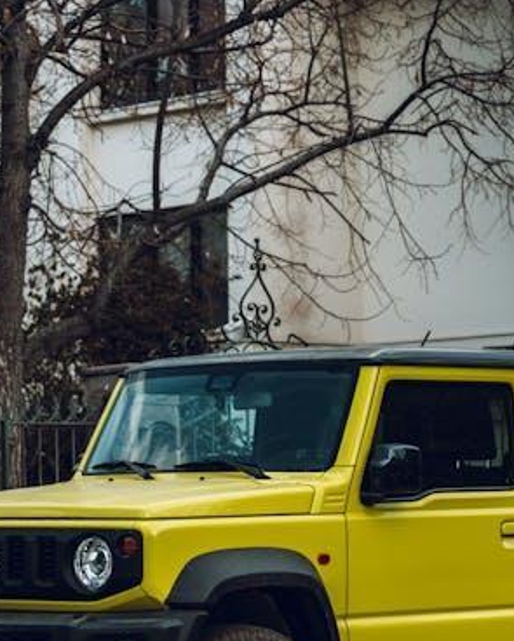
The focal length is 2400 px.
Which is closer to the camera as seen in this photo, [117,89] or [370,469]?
[370,469]

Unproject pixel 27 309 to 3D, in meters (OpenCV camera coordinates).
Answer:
(-2.57, -0.13, 26.93)

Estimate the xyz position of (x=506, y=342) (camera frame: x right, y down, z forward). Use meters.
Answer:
(2.77, 0.24, 26.75)

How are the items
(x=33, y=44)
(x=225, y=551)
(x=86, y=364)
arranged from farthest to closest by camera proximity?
(x=86, y=364)
(x=33, y=44)
(x=225, y=551)

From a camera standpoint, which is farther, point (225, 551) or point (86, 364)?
point (86, 364)

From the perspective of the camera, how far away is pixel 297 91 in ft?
66.9

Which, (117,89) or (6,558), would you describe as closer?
(6,558)

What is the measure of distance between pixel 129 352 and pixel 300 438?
16079 millimetres

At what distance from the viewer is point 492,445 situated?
10.9 metres

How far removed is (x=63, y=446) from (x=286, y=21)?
7390mm

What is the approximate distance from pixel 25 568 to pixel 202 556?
73 centimetres

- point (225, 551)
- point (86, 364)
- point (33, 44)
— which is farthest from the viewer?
point (86, 364)

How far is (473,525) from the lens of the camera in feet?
34.7

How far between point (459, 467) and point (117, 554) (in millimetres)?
2004

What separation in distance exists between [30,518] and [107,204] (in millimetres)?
19273

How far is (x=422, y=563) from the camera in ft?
33.8

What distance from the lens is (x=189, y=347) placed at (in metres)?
26.6

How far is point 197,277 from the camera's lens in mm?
27550

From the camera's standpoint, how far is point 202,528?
377 inches

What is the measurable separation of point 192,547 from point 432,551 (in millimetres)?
1318

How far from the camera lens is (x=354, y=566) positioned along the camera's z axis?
10.1m

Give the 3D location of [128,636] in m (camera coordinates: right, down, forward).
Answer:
(-0.50, 1.23, 9.34)

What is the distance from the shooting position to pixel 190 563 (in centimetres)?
950
